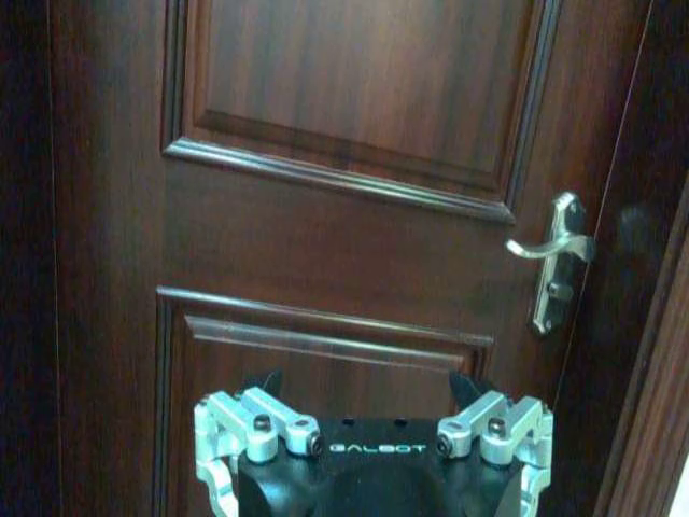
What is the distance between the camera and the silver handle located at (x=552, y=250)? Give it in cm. Somewhere near 40.1 cm.
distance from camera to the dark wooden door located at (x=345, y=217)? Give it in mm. About 421 mm.
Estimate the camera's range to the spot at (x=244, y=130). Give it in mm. That's 394 mm.
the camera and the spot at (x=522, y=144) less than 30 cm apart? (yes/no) no
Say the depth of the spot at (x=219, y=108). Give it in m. The spot at (x=219, y=108) sits about 0.388 m away.
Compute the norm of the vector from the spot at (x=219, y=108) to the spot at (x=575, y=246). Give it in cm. Best guess: 42.3 cm.
